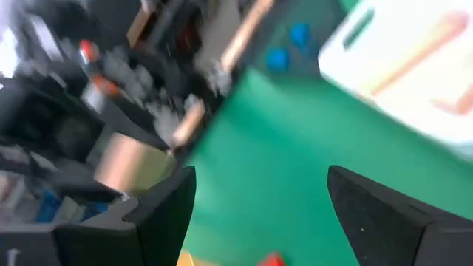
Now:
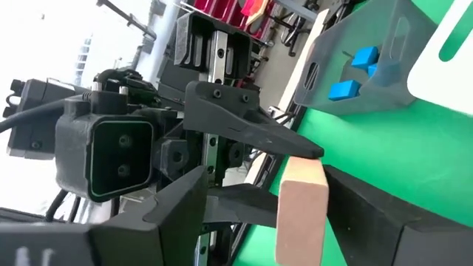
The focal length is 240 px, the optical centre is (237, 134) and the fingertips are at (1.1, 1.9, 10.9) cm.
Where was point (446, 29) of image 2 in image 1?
[349, 24]
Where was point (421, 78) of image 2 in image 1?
[330, 60]
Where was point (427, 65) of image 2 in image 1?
[334, 49]
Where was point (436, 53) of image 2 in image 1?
[341, 41]
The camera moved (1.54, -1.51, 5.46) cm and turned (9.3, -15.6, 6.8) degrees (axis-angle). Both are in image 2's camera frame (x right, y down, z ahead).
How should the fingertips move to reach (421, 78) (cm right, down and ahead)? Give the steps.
In image 1: (330, 60)
Lens distortion: small, but there's too little parallax to triangulate reliably
Depth by eye: about 22.4 cm
Right of the camera: about 17.4 cm
Down from the camera: about -5.3 cm
Offset = (right, down, depth) - fingertips = (17.4, -5.3, 22.4) - (1.1, 1.9, 10.9) = (16.3, -7.2, 11.5) cm
If I closed now, would that point be between the fingertips? no
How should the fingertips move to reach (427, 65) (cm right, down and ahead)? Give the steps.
In image 1: (334, 49)
Lens distortion: small, but there's too little parallax to triangulate reliably
Depth by eye: about 22.4 cm
Right of the camera: about 18.0 cm
Down from the camera: about -6.6 cm
Offset = (right, down, depth) - fingertips = (18.0, -6.6, 22.4) - (1.1, 1.9, 10.9) = (16.9, -8.5, 11.5) cm
If I closed now, would that point be between the fingertips? no
